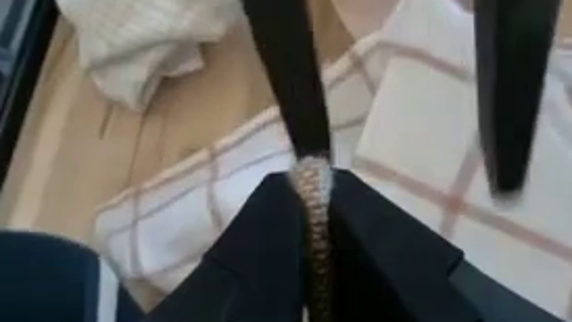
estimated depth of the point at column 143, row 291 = 466 mm.
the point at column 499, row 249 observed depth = 384 mm.
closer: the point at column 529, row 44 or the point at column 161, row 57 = The point at column 529, row 44.
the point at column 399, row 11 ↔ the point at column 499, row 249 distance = 177 mm.
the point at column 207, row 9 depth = 500 mm.
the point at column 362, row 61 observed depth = 473 mm.
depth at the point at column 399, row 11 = 467 mm.
